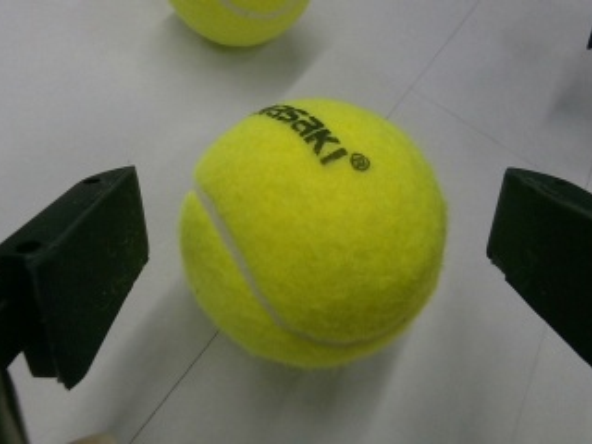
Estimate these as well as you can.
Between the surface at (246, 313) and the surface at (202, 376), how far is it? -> ~4.6 cm
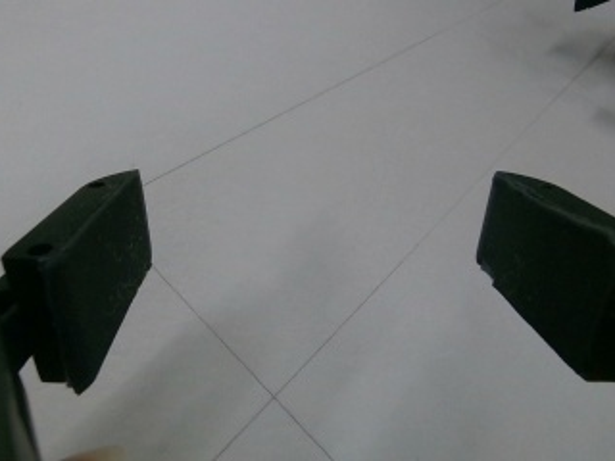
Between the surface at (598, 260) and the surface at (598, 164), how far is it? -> ~22.4 cm
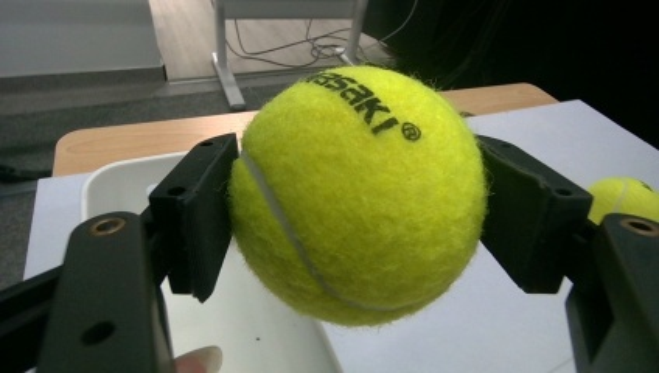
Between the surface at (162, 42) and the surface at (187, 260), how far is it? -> ~226.4 cm
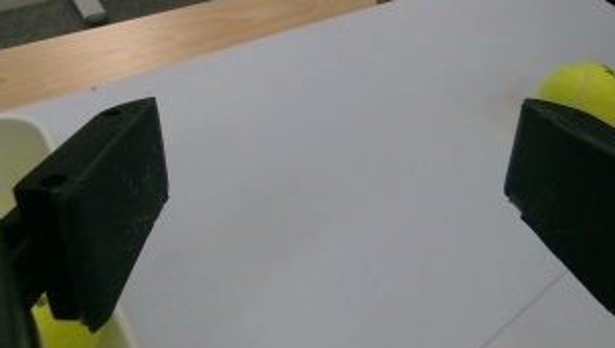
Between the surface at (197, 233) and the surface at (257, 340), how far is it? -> ~7.6 cm
